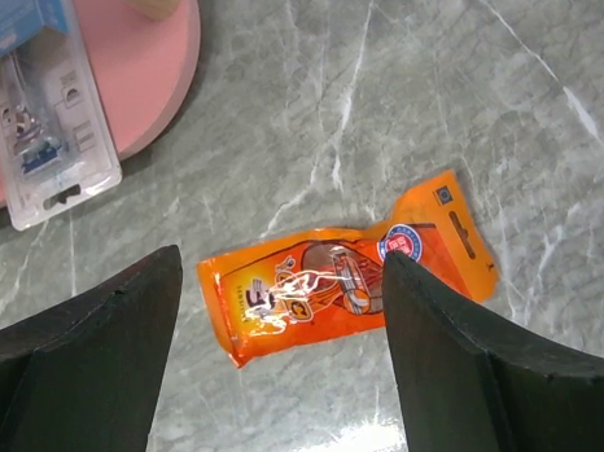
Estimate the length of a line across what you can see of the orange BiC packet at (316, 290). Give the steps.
Real span ≈ 17.2 cm
Edges: (215, 328), (476, 232)
Apparent span = √((476 - 215)² + (328 - 232)²) = 278 px
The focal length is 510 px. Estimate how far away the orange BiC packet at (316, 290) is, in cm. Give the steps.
Distance = focal length × real span / apparent span = 510 × 17.2 / 278 = 31.6 cm
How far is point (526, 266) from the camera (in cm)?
28.6
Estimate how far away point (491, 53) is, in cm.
29.9
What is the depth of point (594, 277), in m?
0.274
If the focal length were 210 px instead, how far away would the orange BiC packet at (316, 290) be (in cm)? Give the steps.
Distance = focal length × real span / apparent span = 210 × 17.2 / 278 = 13.0 cm
